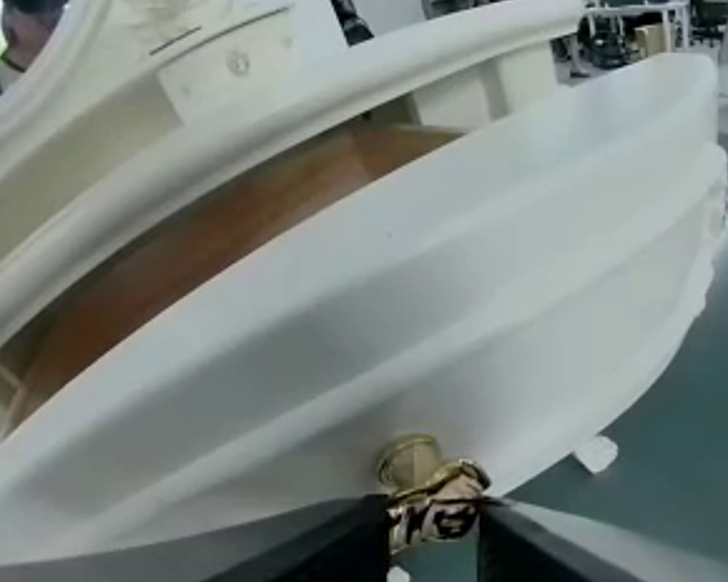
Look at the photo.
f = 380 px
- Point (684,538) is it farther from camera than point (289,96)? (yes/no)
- yes
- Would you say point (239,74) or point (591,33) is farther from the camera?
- point (591,33)
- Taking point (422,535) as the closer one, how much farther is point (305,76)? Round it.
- 8 cm
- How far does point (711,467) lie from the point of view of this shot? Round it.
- 42 cm
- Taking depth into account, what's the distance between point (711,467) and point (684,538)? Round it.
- 14 cm
